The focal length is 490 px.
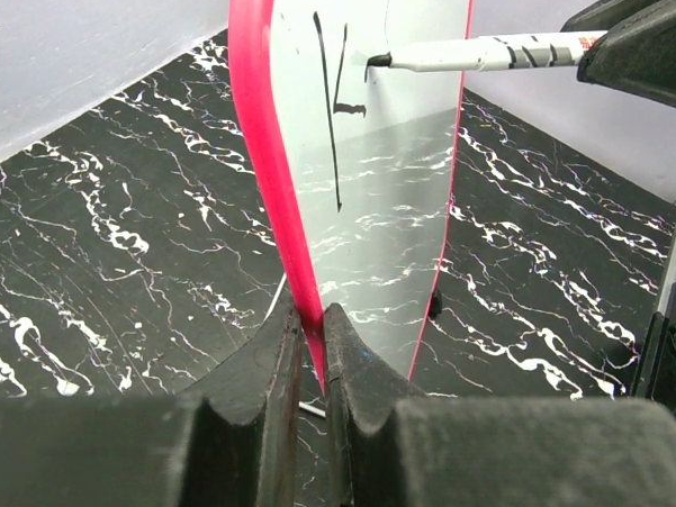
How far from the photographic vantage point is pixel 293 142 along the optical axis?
9.9 cm

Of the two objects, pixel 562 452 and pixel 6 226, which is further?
pixel 6 226

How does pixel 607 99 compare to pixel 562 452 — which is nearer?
pixel 562 452

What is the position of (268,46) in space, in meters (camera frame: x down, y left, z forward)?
(-0.033, 0.011, 0.077)

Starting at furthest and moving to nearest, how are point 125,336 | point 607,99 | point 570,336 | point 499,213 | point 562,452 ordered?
1. point 607,99
2. point 499,213
3. point 570,336
4. point 125,336
5. point 562,452

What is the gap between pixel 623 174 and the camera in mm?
738

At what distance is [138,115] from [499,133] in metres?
0.51

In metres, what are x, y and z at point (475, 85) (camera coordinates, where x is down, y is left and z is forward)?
(-0.270, -0.220, 0.788)

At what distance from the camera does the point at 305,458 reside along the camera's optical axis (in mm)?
421

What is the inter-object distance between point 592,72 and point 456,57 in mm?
44

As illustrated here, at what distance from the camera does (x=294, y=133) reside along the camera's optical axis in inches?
3.88

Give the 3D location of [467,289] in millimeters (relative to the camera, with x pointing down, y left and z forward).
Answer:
(41, -146, 557)

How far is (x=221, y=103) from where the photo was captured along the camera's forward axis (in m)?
0.64

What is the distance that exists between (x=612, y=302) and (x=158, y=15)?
26.41 inches

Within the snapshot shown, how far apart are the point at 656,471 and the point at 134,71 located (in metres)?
0.70

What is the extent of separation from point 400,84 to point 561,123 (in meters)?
0.68

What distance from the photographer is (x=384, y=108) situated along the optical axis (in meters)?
0.16

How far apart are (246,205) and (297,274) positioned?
17.99 inches

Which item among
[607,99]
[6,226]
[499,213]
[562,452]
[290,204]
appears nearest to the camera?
[562,452]

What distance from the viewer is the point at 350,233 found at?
0.15 m

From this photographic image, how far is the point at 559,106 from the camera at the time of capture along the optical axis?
753 millimetres

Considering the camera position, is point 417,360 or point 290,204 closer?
point 290,204

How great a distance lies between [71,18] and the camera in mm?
516
